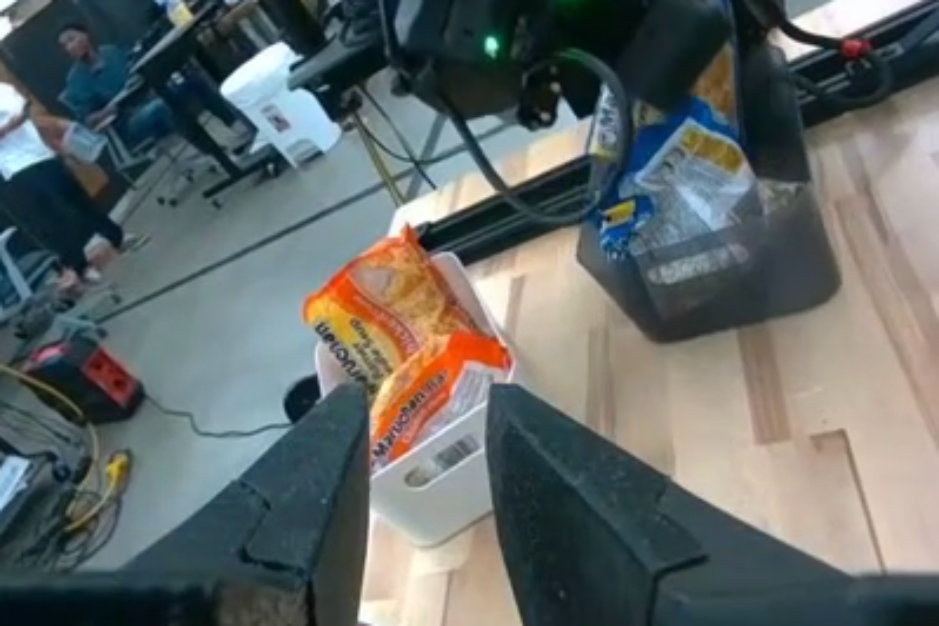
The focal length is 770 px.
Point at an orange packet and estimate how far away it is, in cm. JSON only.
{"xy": [382, 309], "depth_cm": 57.1}
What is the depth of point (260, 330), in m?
3.09
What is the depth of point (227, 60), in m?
4.64
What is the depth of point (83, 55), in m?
4.62
